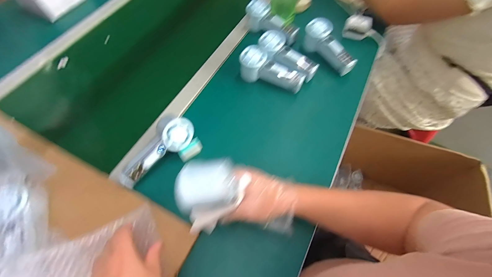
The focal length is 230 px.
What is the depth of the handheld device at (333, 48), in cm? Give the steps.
Opposite edges: (308, 22), (344, 75)
Real size ≈ 16.1 cm
Apparent size = √((344 − 308)² + (75 − 22)²) = 64 px
Depth = focal length × real size / apparent size = 230 × 16.1 / 64 = 57.9 cm
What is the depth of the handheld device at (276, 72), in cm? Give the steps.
Opposite edges: (239, 54), (298, 91)
Real size ≈ 16.5 cm
Apparent size = √((298 − 239)² + (91 − 54)²) = 70 px
Depth = focal length × real size / apparent size = 230 × 16.5 / 70 = 54.2 cm
